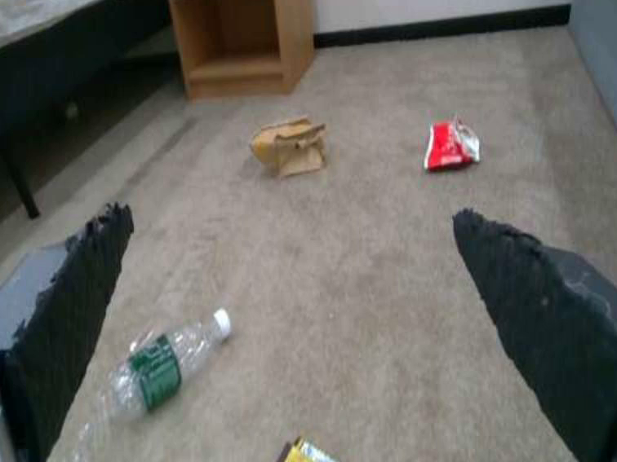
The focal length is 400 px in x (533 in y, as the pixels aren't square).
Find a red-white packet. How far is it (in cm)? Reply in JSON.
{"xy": [453, 146], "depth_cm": 85.6}
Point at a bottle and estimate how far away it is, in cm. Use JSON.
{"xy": [151, 376], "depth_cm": 52.7}
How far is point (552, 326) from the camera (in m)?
0.085
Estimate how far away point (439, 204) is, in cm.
76.0
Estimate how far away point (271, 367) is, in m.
0.569
